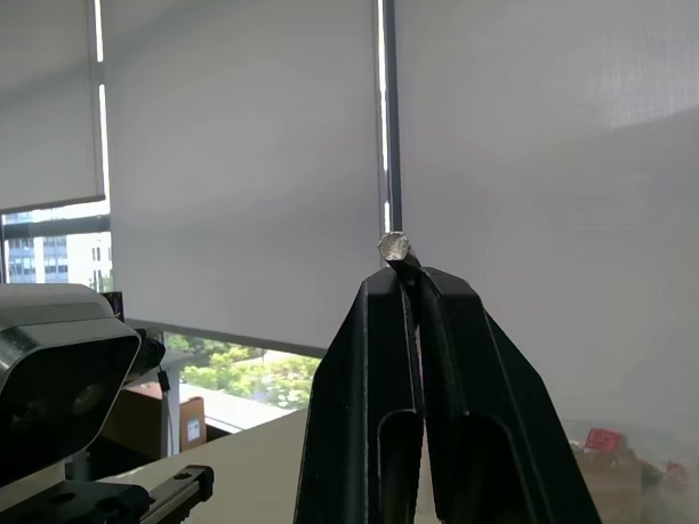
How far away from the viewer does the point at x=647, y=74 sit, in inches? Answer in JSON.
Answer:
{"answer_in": 23.4}
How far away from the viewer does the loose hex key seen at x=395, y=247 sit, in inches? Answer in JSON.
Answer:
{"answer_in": 3.7}
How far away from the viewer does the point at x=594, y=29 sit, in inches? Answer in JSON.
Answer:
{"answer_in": 24.6}
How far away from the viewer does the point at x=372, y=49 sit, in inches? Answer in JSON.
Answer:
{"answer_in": 32.6}
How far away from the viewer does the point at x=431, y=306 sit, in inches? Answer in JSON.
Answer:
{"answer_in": 3.1}
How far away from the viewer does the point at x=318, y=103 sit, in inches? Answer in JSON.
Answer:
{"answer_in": 35.3}
